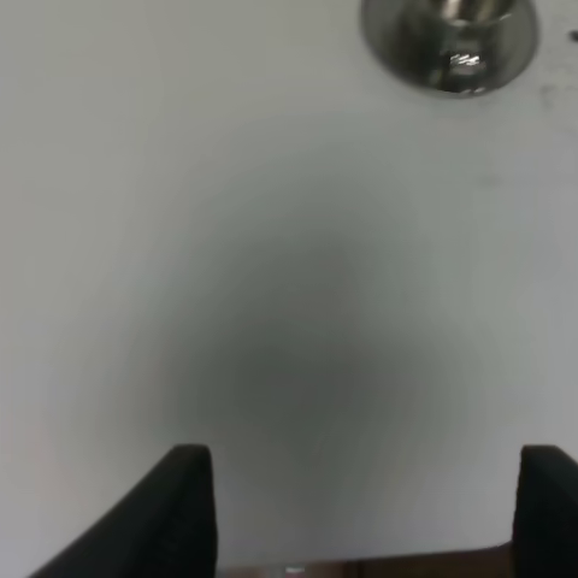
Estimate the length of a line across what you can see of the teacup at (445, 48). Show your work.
Physical span: about 9.4 cm
Endpoints: (369, 48), (536, 48)
Span in pixels = 536 - 369 = 167 px
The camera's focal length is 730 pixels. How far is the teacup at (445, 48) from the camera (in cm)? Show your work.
Depth = focal length * physical span / span in pixels = 730 * 9.4 / 167 = 41.1 cm
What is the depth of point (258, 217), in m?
0.370
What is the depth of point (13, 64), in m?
0.390
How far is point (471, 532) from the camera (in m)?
0.321
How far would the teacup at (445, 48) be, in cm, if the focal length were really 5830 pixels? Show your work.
Depth = focal length * physical span / span in pixels = 5830 * 9.4 / 167 = 328.2 cm
